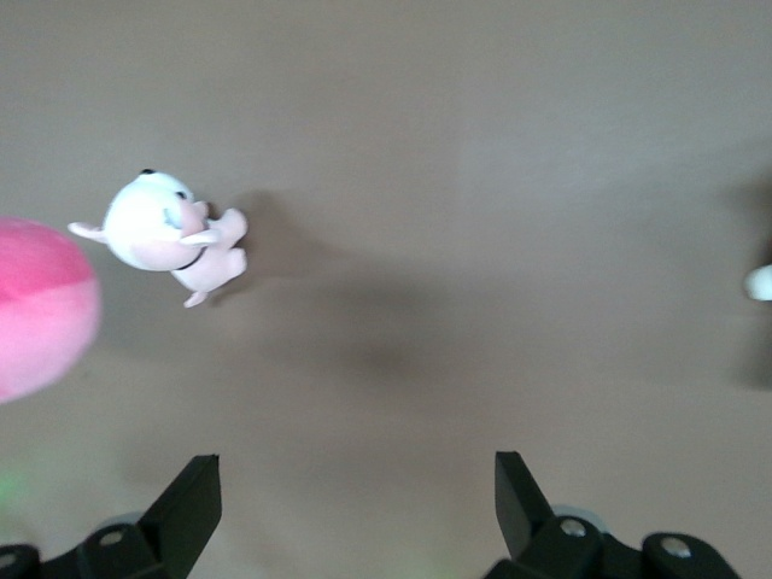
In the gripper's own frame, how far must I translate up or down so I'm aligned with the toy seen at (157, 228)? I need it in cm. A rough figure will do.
9 cm up

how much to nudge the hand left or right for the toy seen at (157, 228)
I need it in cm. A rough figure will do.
23 cm to the left

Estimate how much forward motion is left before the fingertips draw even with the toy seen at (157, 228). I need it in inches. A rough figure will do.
14 in

